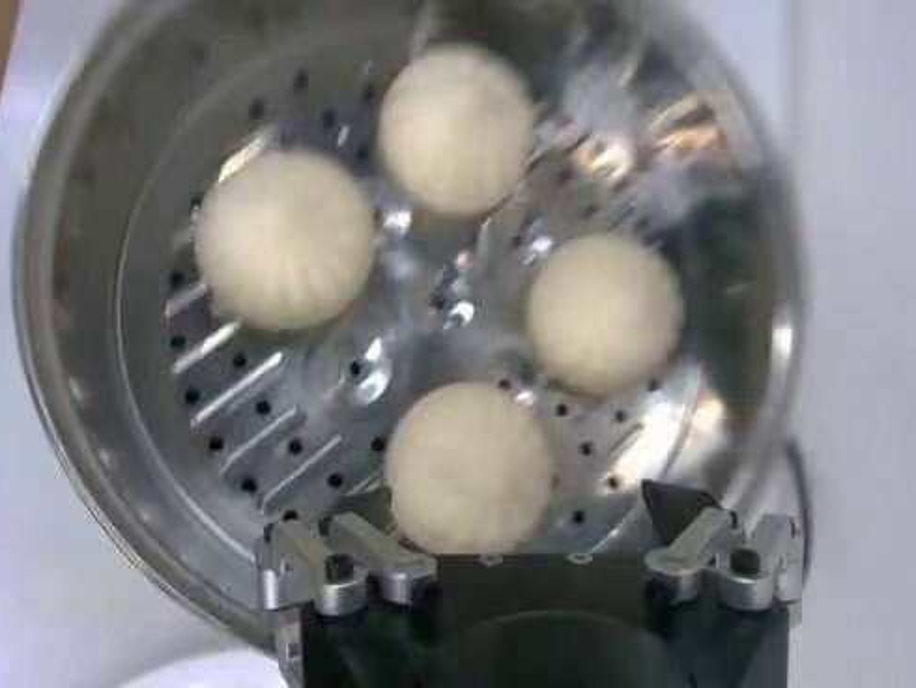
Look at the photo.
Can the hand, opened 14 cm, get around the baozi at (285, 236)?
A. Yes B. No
A. Yes
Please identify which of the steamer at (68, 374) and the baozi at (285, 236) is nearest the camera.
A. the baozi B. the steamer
B. the steamer
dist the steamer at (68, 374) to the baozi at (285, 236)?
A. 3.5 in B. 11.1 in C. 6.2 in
A. 3.5 in
